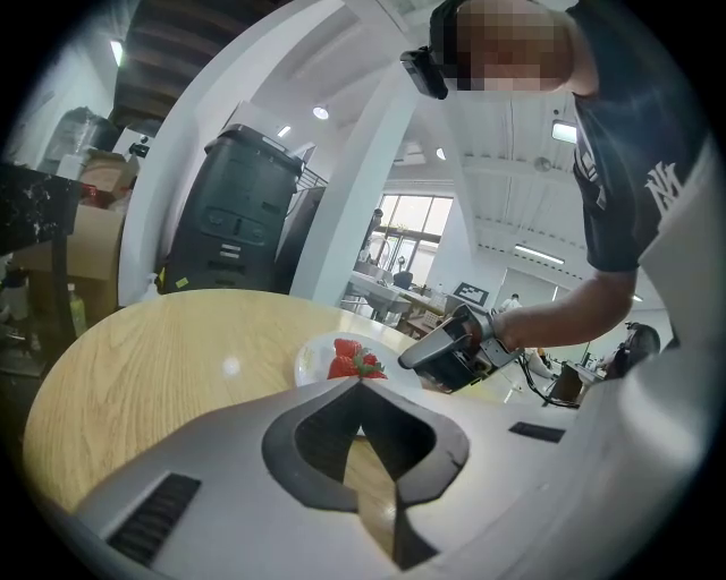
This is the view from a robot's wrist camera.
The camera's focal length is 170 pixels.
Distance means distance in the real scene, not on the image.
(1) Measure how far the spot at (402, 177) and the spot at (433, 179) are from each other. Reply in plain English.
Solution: About 1.23 metres apart.
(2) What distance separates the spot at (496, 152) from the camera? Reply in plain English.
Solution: The depth is 1.44 metres.
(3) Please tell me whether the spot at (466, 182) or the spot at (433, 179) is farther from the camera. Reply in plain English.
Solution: Probably the spot at (433, 179).
